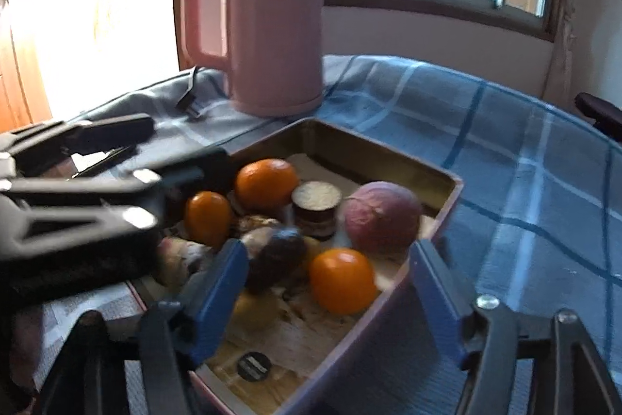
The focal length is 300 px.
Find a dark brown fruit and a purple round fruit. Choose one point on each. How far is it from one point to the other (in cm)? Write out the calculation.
Dark brown fruit: at (277, 257), depth: about 14.4 cm
Purple round fruit: at (382, 219), depth: about 16.6 cm
Gap in the image plane: about 5.9 cm
Depth gap = 16.6 - 14.4 = 2.2 cm
Distance = sqrt(gap in the image plane^2 + depth gap^2) = sqrt(5.9^2 + 2.2^2) = 6.3 cm
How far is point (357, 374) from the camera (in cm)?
12.8
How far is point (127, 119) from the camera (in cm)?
14.8
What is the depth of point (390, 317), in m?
0.16
